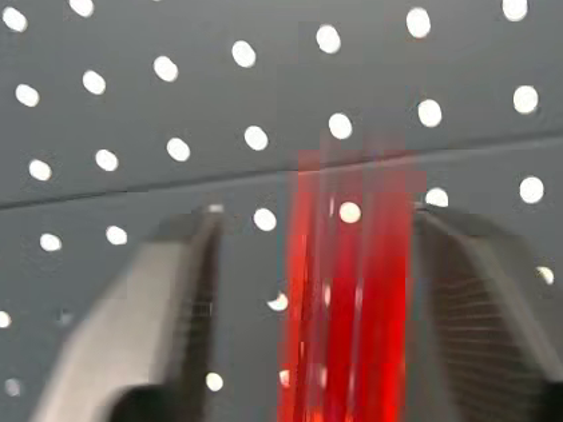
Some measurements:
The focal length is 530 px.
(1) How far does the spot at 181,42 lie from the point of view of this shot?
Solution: Roughly 142 millimeters.
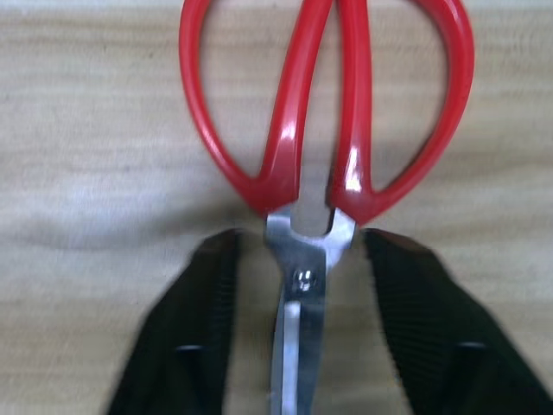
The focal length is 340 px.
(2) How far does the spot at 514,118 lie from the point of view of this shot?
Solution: Roughly 104 millimeters.
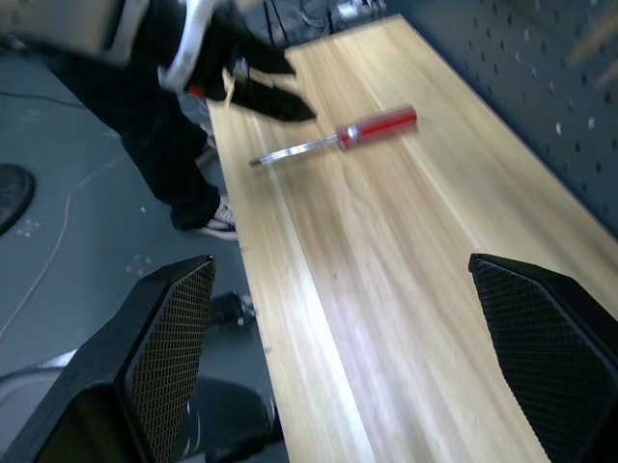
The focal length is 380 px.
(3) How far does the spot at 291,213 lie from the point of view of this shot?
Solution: Roughly 353 millimeters.
